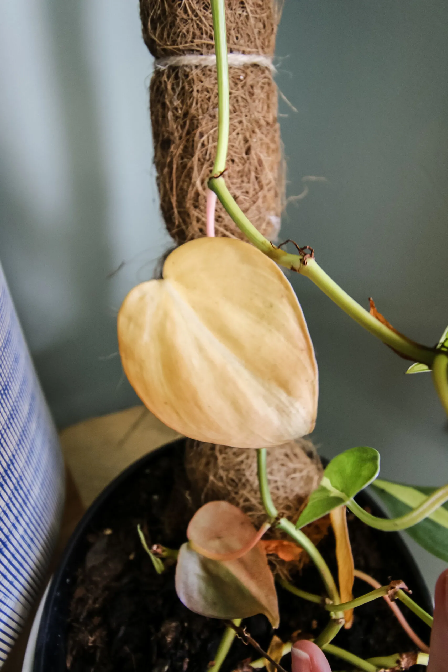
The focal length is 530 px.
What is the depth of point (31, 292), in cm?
37.2
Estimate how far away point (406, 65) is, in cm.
26.8
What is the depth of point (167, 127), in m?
0.255
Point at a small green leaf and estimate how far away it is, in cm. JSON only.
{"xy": [341, 482], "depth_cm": 22.9}
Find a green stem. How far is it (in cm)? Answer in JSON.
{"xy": [319, 280], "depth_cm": 18.7}
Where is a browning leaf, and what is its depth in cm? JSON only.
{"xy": [343, 560], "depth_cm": 25.7}
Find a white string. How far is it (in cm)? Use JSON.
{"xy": [211, 61], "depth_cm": 24.4}
